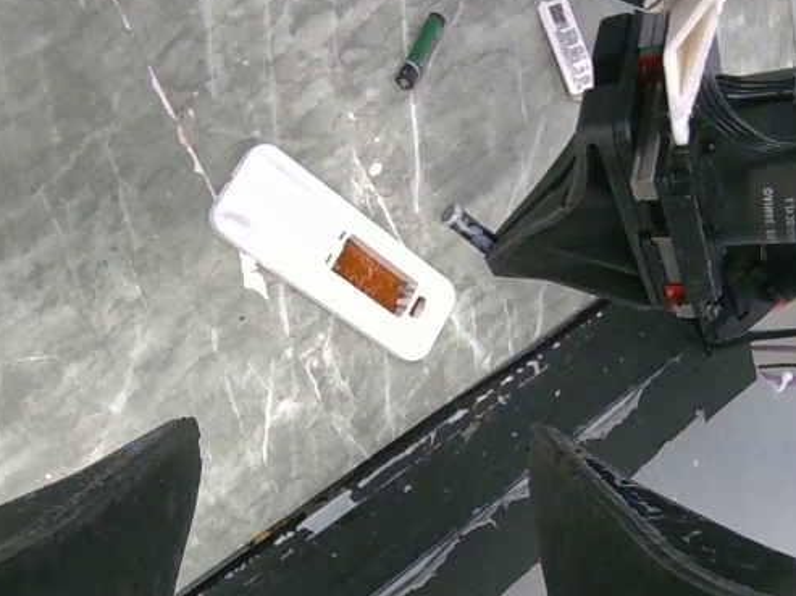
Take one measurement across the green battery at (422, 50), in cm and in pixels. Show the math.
Actual size ~ 4.5 cm
Edges: (402, 88), (441, 15)
Size in the image = sqrt((441 - 402)**2 + (88 - 15)**2) = 83 px
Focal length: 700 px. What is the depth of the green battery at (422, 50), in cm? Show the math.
Depth = focal length * actual size / size in the image = 700 * 4.5 / 83 = 38.0 cm
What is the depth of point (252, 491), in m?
0.346
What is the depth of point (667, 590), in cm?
7.5
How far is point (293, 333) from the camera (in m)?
0.349
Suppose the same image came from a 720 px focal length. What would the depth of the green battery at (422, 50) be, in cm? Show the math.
Depth = focal length * actual size / size in the image = 720 * 4.5 / 83 = 39.0 cm
